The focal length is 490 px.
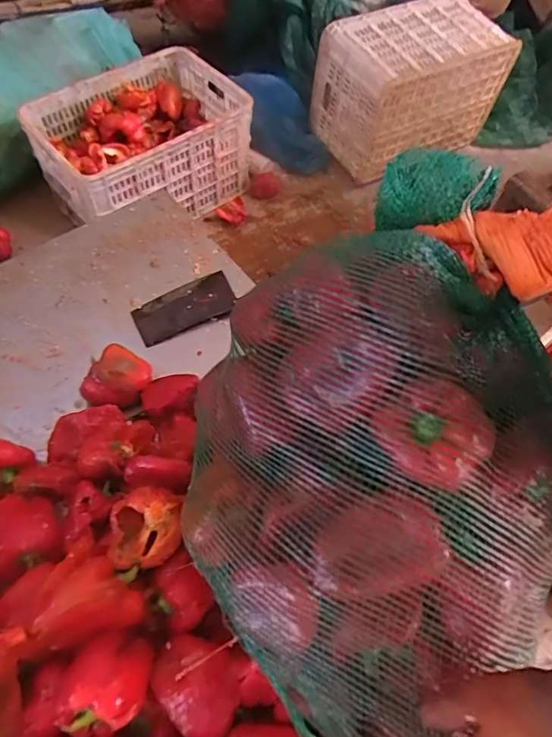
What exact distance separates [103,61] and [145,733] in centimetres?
178.9

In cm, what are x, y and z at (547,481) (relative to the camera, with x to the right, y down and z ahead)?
(24.1, 10.0, 43.9)

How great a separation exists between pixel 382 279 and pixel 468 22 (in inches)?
57.07

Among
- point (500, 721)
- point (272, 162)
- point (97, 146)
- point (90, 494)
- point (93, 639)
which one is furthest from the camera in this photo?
point (272, 162)

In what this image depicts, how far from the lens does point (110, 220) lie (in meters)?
0.921

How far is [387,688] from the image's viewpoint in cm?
40.2

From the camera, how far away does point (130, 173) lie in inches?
47.01

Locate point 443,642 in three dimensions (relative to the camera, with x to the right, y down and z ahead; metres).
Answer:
(0.136, 0.222, 0.403)

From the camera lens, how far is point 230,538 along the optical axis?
452 mm

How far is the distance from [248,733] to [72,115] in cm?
148.8

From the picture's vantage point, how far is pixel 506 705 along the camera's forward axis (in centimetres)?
35.1

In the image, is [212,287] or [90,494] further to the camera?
[212,287]

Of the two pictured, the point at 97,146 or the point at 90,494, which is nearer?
the point at 90,494

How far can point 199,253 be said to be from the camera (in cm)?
89.9

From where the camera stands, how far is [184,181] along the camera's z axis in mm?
1342

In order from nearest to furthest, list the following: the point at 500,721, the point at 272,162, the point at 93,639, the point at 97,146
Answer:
1. the point at 500,721
2. the point at 93,639
3. the point at 97,146
4. the point at 272,162

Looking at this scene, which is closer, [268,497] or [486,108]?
[268,497]

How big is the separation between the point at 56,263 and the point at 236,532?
0.625 m

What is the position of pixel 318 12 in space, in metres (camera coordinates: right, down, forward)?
(0.142, -1.203, 1.643)

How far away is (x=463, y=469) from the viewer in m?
0.395

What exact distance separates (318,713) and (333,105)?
1.558 m

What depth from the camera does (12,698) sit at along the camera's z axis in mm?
468

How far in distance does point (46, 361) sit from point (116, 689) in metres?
0.486
